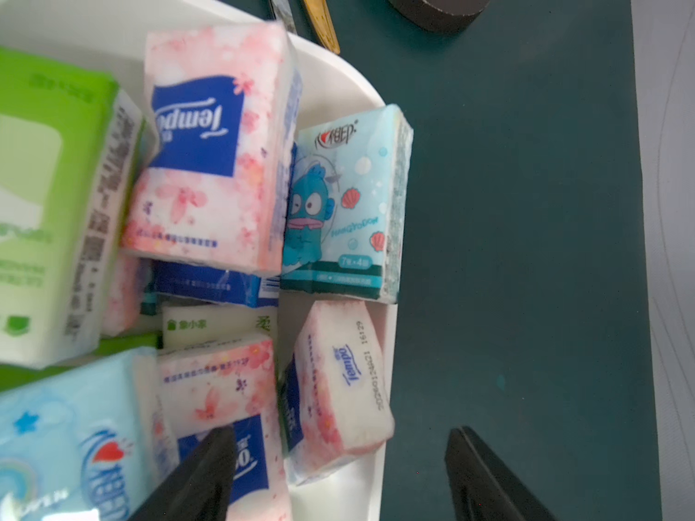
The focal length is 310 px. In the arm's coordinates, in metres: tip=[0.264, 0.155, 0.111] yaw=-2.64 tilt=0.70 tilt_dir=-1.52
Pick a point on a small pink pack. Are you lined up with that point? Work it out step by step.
Small pink pack: at (337, 386)
Where the gripper would land, going straight down: (326, 430)
Gap right in the picture ≈ 0.004 m
Gap up in the picture ≈ 0.014 m
Picture right, in the arm's axes = (cos(yaw), sin(yaw)) = (cos(-2.64), sin(-2.64)) = (-0.877, -0.481)
Picture up, in the arm's axes = (-sin(yaw), cos(yaw)) = (0.481, -0.877)
Move = gap right · picture right + gap up · picture up = 0.004 · (-0.877, -0.481) + 0.014 · (0.481, -0.877) = (0.003, -0.014) m
Goal = tip + move = (0.264, 0.155) + (0.003, -0.014) = (0.267, 0.141) m
Distance to move = √(0.003² + (-0.014)²) = 0.014 m
Lined up (within 0.02 m)? 0.014 < 0.02, so yes
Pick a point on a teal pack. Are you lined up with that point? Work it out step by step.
Teal pack: at (344, 202)
Where the gripper would land, going straight down: (326, 430)
Gap right in the picture ≈ 0.008 m
Gap up in the picture ≈ 0.083 m
Picture right, in the arm's axes = (cos(yaw), sin(yaw)) = (cos(-2.64), sin(-2.64)) = (-0.877, -0.481)
Picture up, in the arm's axes = (-sin(yaw), cos(yaw)) = (0.481, -0.877)
Move = gap right · picture right + gap up · picture up = 0.008 · (-0.877, -0.481) + 0.083 · (0.481, -0.877) = (0.033, -0.077) m
Goal = tip + move = (0.264, 0.155) + (0.033, -0.077) = (0.297, 0.078) m
Distance to move = √(0.033² + (-0.077)²) = 0.084 m
Lined up (within 0.02 m)? 0.084 ≥ 0.02, so no
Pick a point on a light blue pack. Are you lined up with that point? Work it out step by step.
Light blue pack: at (2, 458)
Where the gripper would land, going straight down: (326, 430)
Gap right in the picture ≈ -0.088 m
Gap up in the picture ≈ 0.005 m (measured in the arm's xy plane; from this camera angle, the point appears below the landing spot)
Picture right, in the arm's axes = (cos(yaw), sin(yaw)) = (cos(-2.64), sin(-2.64)) = (-0.877, -0.481)
Picture up, in the arm's axes = (-sin(yaw), cos(yaw)) = (0.481, -0.877)
Move = gap right · picture right + gap up · picture up = -0.088 · (-0.877, -0.481) + 0.005 · (0.481, -0.877) = (0.080, 0.038) m
Goal = tip + move = (0.264, 0.155) + (0.080, 0.038) = (0.344, 0.193) m
Distance to move = √(0.080² + 0.038²) = 0.089 m
Lined up (within 0.02 m)? 0.089 ≥ 0.02, so no
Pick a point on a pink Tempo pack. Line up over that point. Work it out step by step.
Pink Tempo pack: at (212, 158)
Where the gripper would land, going straight down: (326, 430)
Gap right in the picture ≈ -0.044 m
Gap up in the picture ≈ 0.084 m
Picture right, in the arm's axes = (cos(yaw), sin(yaw)) = (cos(-2.64), sin(-2.64)) = (-0.877, -0.481)
Picture up, in the arm's axes = (-sin(yaw), cos(yaw)) = (0.481, -0.877)
Move = gap right · picture right + gap up · picture up = -0.044 · (-0.877, -0.481) + 0.084 · (0.481, -0.877) = (0.079, -0.053) m
Goal = tip + move = (0.264, 0.155) + (0.079, -0.053) = (0.343, 0.102) m
Distance to move = √(0.079² + (-0.053)²) = 0.095 m
Already lined up (within 0.02 m)? 0.095 ≥ 0.02, so no
